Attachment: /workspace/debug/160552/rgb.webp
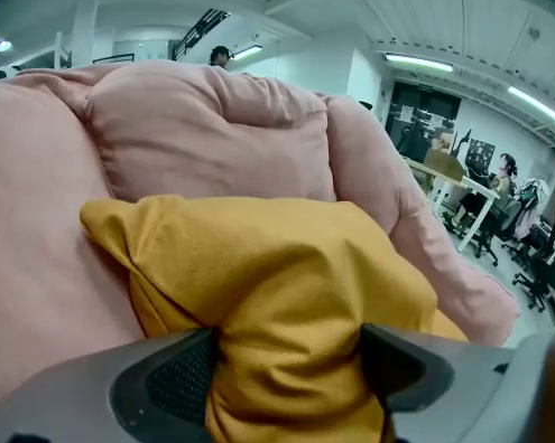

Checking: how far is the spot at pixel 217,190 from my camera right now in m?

0.150 m

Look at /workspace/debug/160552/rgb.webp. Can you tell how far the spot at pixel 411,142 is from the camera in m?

3.539 m

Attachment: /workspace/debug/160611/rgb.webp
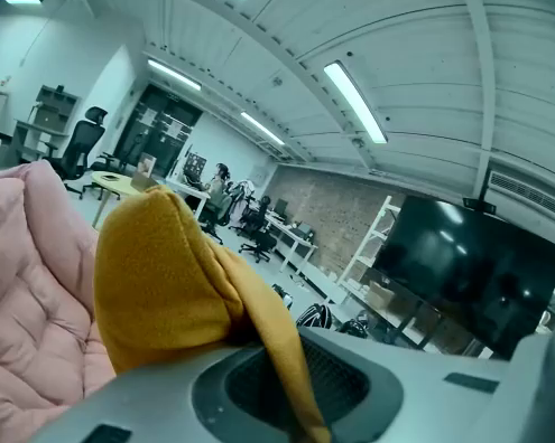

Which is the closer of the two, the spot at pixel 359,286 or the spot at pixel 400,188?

the spot at pixel 359,286

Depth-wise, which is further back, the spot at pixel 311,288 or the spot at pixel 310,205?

the spot at pixel 310,205

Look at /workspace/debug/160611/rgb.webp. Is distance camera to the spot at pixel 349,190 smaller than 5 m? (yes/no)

yes

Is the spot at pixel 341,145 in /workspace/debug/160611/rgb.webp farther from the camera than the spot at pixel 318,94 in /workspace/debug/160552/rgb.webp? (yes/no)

yes

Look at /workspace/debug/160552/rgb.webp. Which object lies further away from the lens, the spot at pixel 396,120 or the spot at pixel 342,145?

the spot at pixel 396,120

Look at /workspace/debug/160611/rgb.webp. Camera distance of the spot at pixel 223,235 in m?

3.449 m

